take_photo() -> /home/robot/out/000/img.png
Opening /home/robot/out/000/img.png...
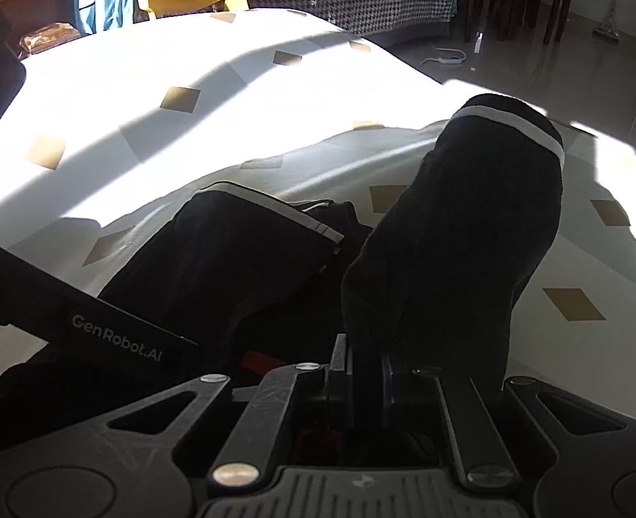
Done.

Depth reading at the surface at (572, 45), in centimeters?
Looks like 245.0 cm.
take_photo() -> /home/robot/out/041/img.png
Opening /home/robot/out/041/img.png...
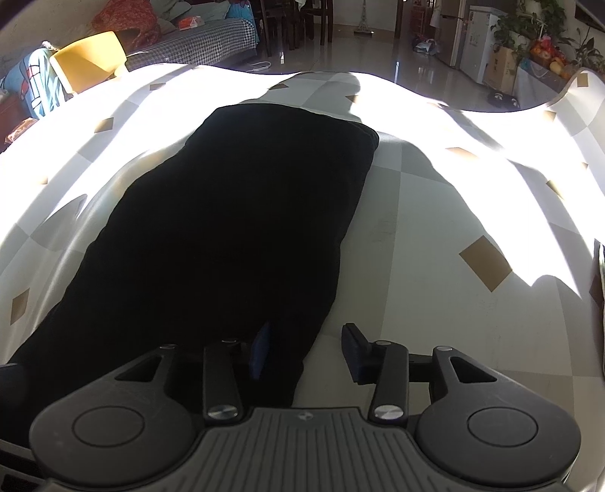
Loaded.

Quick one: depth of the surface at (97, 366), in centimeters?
Close to 12.6 cm.
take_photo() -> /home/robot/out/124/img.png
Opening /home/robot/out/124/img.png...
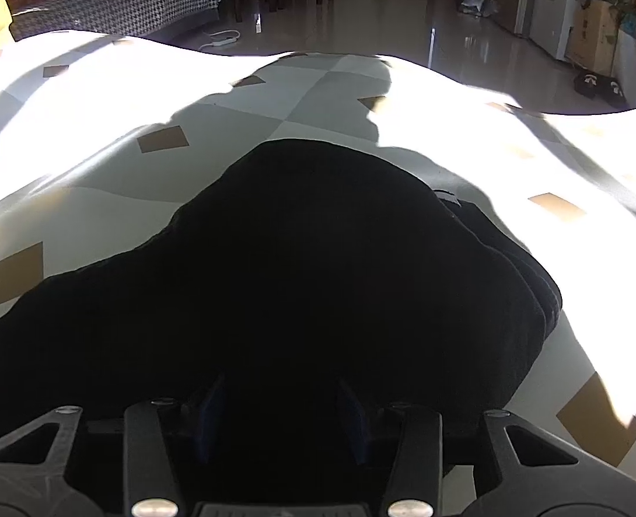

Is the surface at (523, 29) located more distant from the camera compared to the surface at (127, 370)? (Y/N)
Y
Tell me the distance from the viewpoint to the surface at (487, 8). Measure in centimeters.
282.6 cm from the camera.
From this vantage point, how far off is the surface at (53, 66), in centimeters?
Around 56.0 cm.
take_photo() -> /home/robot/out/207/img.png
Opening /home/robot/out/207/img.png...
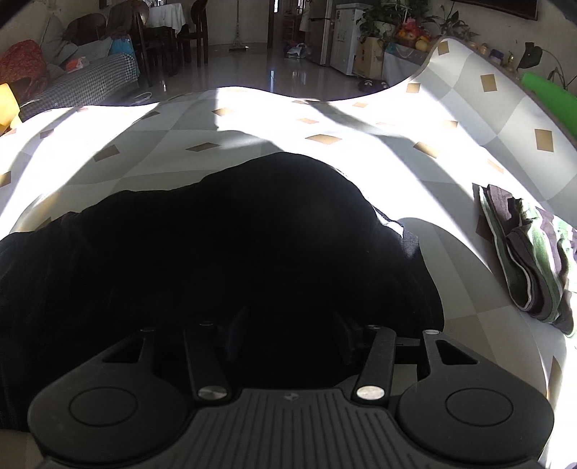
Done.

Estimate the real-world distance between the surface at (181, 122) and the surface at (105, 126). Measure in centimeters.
They're about 25.0 cm apart.
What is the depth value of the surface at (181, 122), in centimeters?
Close to 43.5 cm.
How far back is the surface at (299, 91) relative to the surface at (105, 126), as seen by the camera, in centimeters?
That's about 113.1 cm.
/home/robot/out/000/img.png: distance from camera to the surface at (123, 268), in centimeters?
Around 28.7 cm.
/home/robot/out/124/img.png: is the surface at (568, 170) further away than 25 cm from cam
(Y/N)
Y
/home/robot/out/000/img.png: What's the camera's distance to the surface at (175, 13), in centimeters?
67.1 cm or so.
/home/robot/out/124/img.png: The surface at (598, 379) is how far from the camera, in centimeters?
Around 19.1 cm.
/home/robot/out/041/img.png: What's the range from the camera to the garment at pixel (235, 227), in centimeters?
It's roughly 19.9 cm from the lens.
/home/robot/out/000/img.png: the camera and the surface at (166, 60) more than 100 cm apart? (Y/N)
N
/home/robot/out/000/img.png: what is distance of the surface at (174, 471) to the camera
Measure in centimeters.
It's about 5.7 cm away.
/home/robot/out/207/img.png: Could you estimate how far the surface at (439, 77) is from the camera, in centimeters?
Looks like 53.1 cm.
